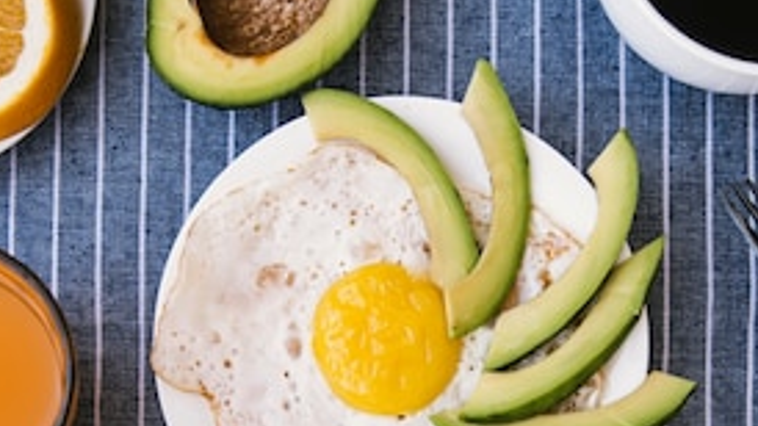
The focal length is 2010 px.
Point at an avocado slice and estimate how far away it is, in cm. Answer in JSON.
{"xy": [502, 203], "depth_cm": 65.9}
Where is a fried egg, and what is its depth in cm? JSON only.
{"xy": [325, 341], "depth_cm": 65.6}
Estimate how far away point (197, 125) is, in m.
0.69
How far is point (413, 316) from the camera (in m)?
0.66
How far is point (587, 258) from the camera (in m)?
0.66
